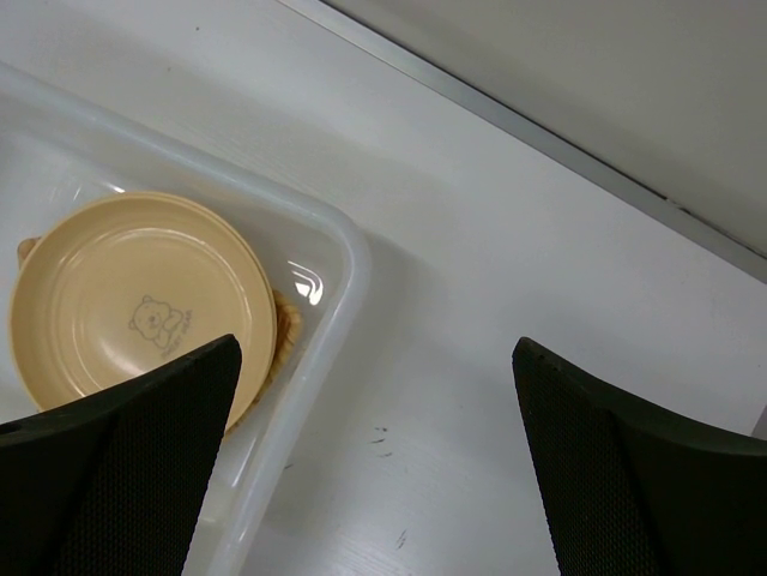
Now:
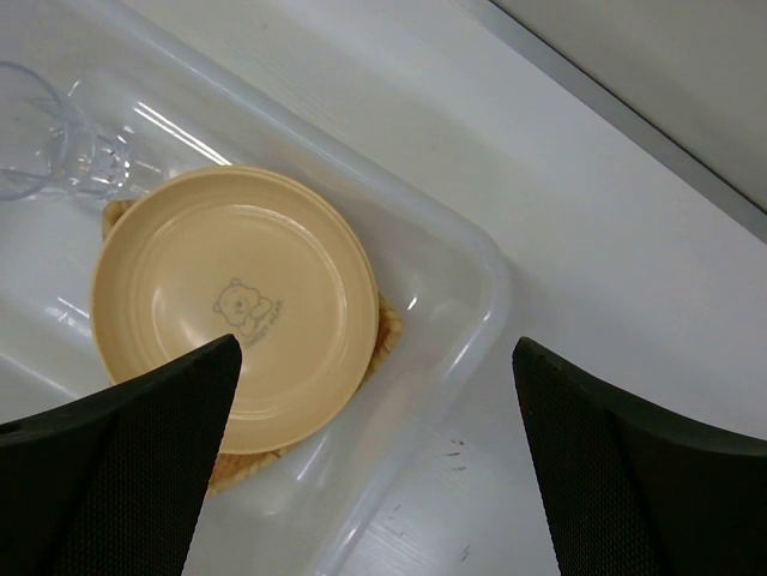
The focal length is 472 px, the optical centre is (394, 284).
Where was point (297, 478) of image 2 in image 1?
[232, 483]
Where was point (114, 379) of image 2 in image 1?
[39, 405]
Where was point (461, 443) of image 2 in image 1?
[385, 429]
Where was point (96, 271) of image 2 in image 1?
[12, 303]
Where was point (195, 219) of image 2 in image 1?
[103, 245]
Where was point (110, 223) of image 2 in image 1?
[23, 258]
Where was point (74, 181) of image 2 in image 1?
out of view
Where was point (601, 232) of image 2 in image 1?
[487, 216]
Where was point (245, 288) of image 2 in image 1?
[155, 304]
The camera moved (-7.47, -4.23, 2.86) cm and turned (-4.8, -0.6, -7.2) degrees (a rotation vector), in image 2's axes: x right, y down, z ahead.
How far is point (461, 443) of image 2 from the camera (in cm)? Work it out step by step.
Match in image 1: (385, 429)
Lens distortion: small
Without the rotation = (385, 429) rotated by (4.8, 0.6, 7.2) degrees = (375, 385)
Shift in x = 375 - 461 = -86 px
Pixels from centre = 375 - 394 = -19 px
Depth = (focal length * move right - pixels from centre * move ahead) / shift = (472 * (-7.47) - (-19) * 2.86) / (-86) = (-3525.84 - (-54.34)) / (-86) = -3471.5 / (-86) = 40.4 cm
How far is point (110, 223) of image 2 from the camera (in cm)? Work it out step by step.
Match in image 1: (23, 258)
Lens distortion: small
Without the rotation = (23, 258) rotated by (4.8, 0.6, 7.2) degrees = (35, 172)
Shift in x = 35 - 110 = -75 px
Pixels from centre = 35 - 394 = -359 px
Depth = (focal length * move right - pixels from centre * move ahead) / shift = (472 * (-7.47) - (-359) * 2.86) / (-75) = (-3525.84 - (-1026.74)) / (-75) = -2499.1 / (-75) = 33.3 cm
